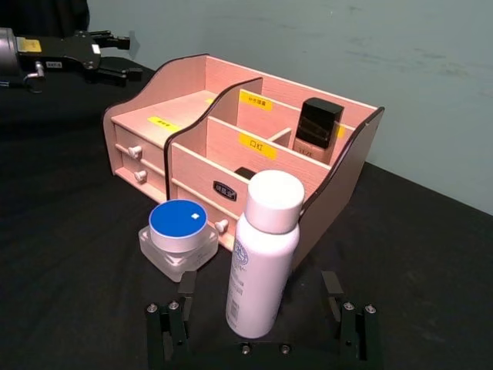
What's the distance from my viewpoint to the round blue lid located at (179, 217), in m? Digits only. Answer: 0.284
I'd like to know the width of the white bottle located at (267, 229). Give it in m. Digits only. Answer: 0.039
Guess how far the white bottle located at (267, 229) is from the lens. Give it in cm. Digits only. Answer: 18.5
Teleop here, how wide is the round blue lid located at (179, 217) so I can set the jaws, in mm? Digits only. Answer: 52
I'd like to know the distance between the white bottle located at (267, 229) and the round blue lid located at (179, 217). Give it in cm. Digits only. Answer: 12.4
